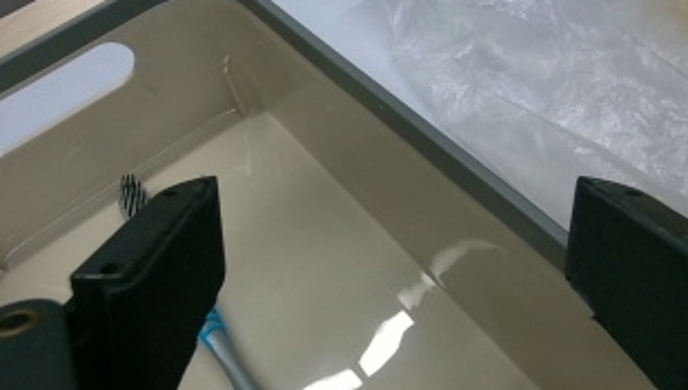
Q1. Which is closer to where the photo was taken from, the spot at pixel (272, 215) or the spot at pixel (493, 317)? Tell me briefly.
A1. The spot at pixel (493, 317), it seems.

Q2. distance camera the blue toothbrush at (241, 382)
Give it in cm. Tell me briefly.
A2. Around 19.8 centimetres.

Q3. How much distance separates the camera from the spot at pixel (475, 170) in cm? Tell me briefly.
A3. Looks like 13.8 centimetres.

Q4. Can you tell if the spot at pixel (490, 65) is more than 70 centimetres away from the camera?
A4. No

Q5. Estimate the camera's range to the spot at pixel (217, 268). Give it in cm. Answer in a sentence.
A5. The spot at pixel (217, 268) sits about 9.3 centimetres away.

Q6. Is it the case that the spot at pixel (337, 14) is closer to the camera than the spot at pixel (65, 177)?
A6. No

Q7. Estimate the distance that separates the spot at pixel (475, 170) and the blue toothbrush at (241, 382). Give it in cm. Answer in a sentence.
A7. It comes to 12.9 centimetres.

